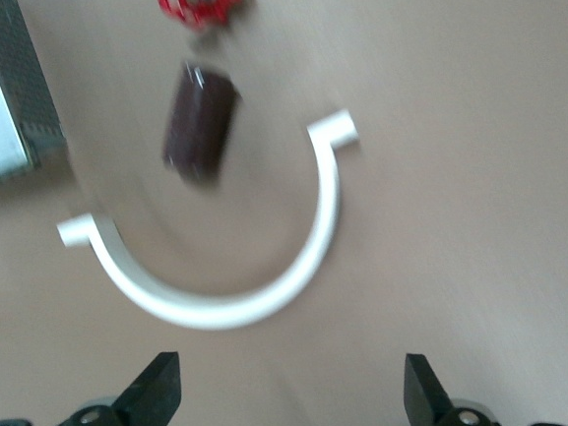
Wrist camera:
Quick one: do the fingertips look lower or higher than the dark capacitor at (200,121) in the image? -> Lower
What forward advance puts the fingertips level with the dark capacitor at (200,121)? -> Approx. 7cm
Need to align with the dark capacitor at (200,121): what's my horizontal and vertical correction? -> Left 6cm, up 12cm
